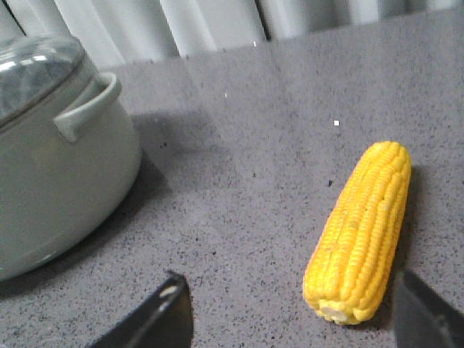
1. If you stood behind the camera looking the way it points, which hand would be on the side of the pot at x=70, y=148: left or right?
Left.
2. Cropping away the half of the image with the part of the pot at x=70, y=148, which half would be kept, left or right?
Right.
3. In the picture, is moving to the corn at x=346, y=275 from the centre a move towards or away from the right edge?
Towards.
